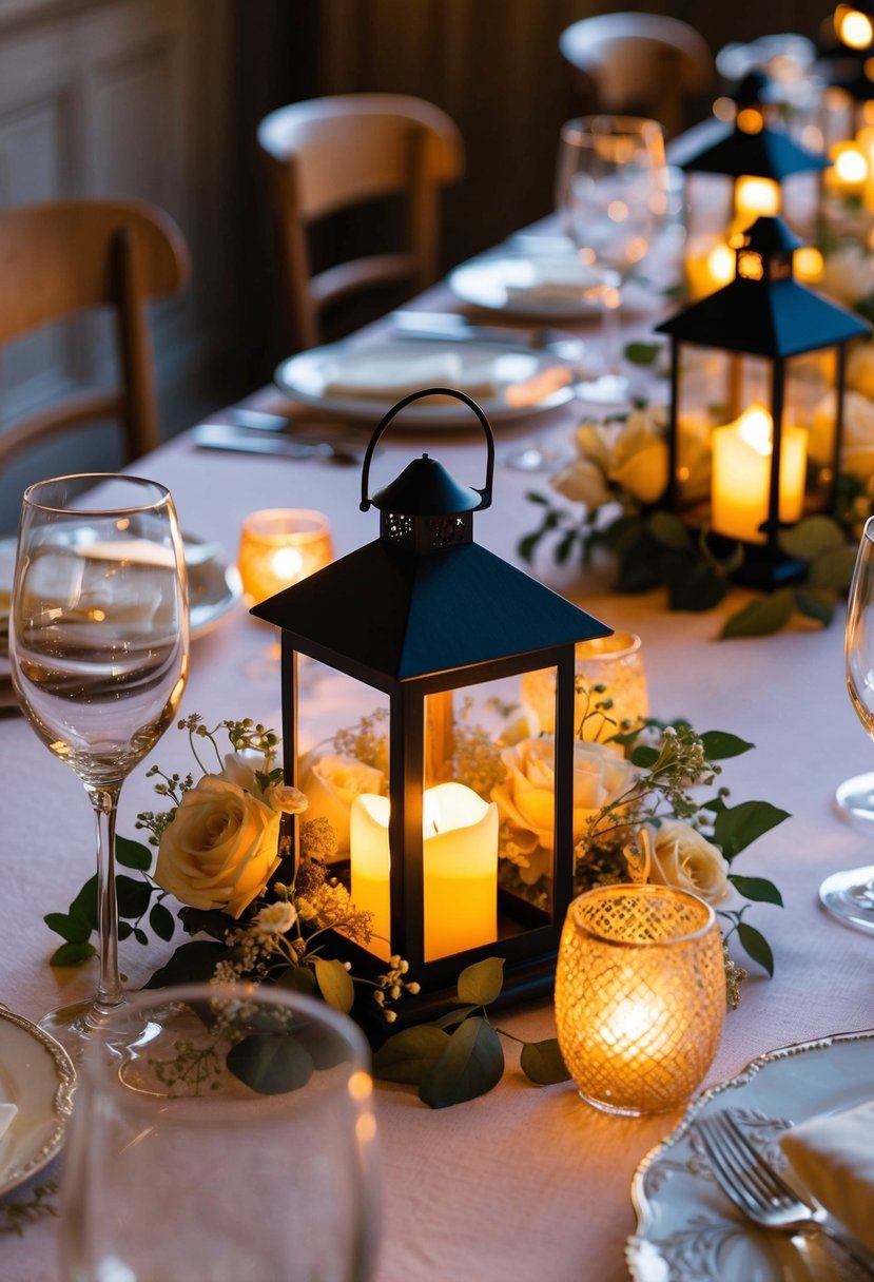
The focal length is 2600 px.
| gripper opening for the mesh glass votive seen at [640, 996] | 0.063m |
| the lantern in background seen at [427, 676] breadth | 0.112m |
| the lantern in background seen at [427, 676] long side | 0.239m |
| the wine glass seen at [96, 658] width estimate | 0.069m |
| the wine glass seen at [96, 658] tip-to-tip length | 0.228m |
